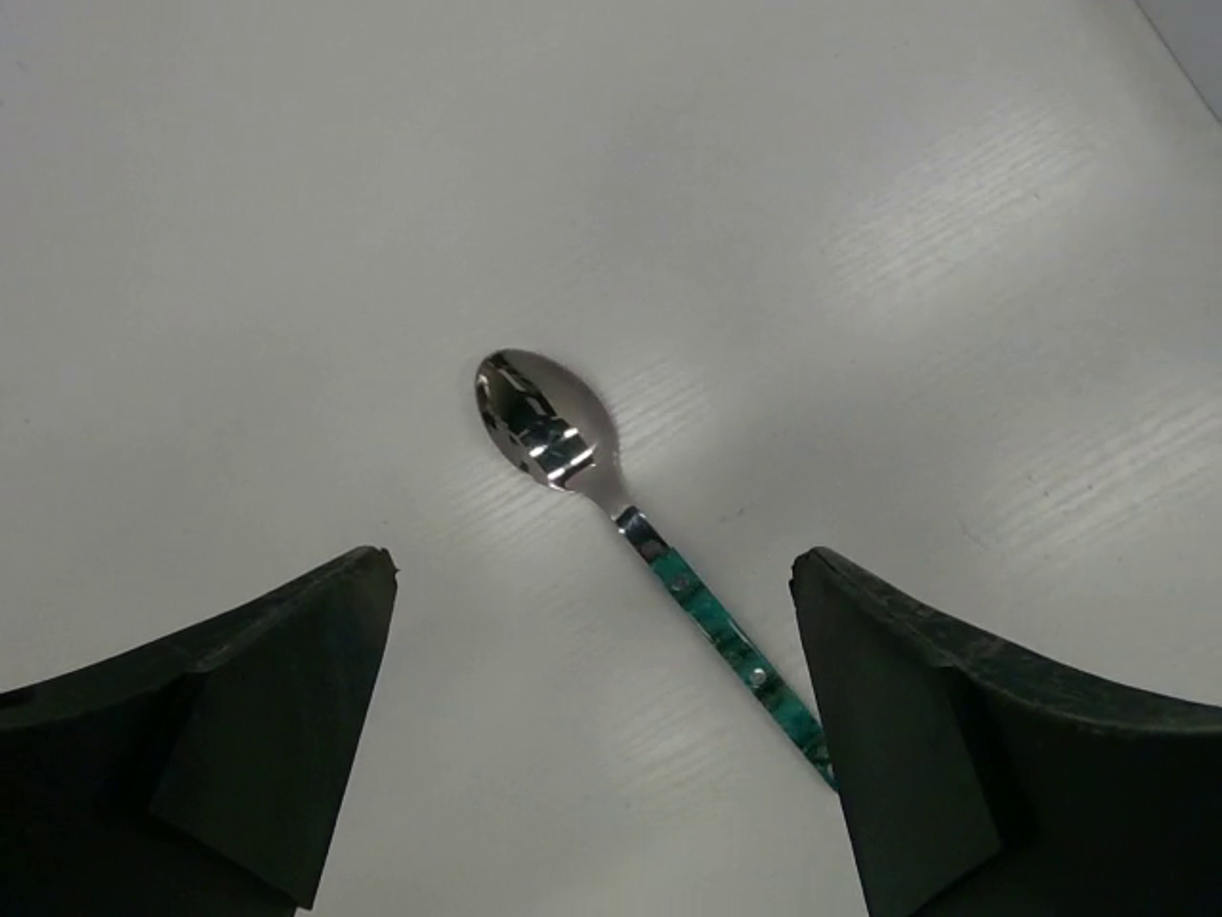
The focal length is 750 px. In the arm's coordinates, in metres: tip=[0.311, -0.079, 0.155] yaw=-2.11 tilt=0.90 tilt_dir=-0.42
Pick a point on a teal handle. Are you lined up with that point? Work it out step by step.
Teal handle: at (669, 564)
Spot straight below the gripper: (657, 510)
Offset right in the image ≈ 0.005 m
Offset up in the image ≈ -0.019 m
Image right, in the arm's axes = (cos(yaw), sin(yaw)) = (cos(-2.11), sin(-2.11)) = (-0.513, -0.858)
Image up, in the arm's axes = (-sin(yaw), cos(yaw)) = (0.858, -0.513)
Move = offset right · image right + offset up · image up = 0.005 · (-0.513, -0.858) + (-0.019) · (0.858, -0.513) = (-0.019, 0.005) m
Target = tip + move = (0.311, -0.079) + (-0.019, 0.005) = (0.292, -0.074) m
Distance to move = √((-0.019)² + 0.005²) = 0.01965 m
Lined up (within 0.02 m)? 0.01965 < 0.02, so yes
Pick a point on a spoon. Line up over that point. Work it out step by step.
Spoon: at (545, 419)
Spot straight below the gripper: (657, 510)
Offset right in the image ≈ -0.038 m
Offset up in the image ≈ 0.033 m
Image right, in the arm's axes = (cos(yaw), sin(yaw)) = (cos(-2.11), sin(-2.11)) = (-0.513, -0.858)
Image up, in the arm's axes = (-sin(yaw), cos(yaw)) = (0.858, -0.513)
Move = offset right · image right + offset up · image up = -0.038 · (-0.513, -0.858) + 0.033 · (0.858, -0.513) = (0.048, 0.016) m
Target = tip + move = (0.311, -0.079) + (0.048, 0.016) = (0.359, -0.063) m
Distance to move = √(0.048² + 0.016²) = 0.051 m
Lined up before the move (within 0.02 m)? 0.051 ≥ 0.02, so no
